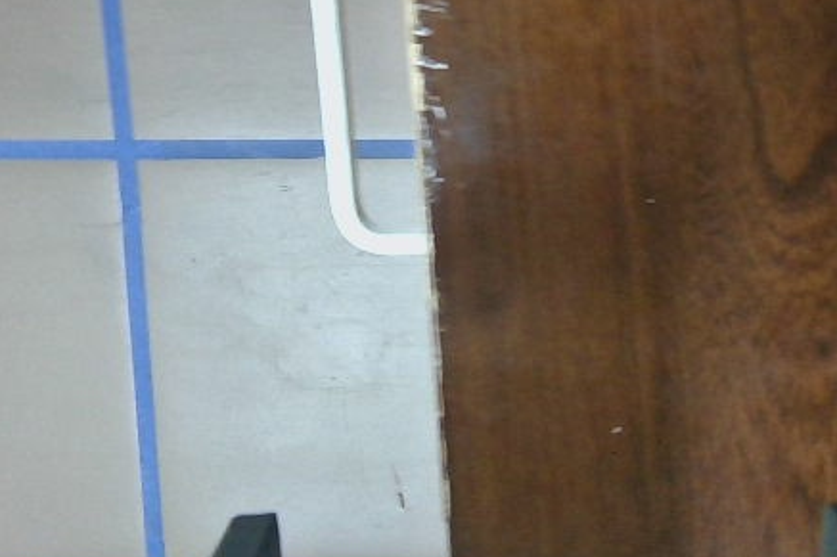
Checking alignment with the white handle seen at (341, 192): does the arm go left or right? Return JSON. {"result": "left"}
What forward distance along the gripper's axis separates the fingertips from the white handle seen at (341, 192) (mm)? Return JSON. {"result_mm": 146}
